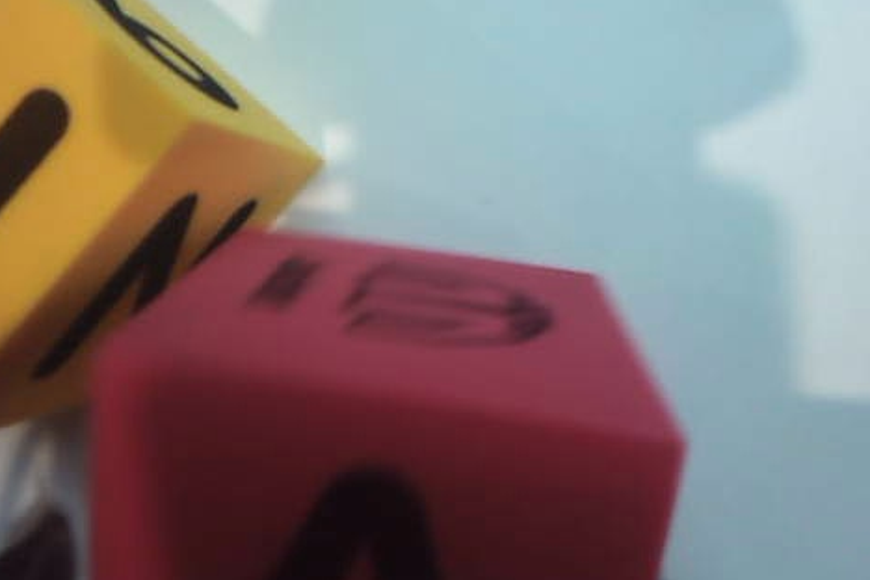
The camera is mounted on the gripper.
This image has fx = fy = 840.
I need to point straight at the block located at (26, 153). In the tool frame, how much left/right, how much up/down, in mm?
Left: 33 mm and up: 38 mm.

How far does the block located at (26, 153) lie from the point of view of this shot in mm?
92 mm.

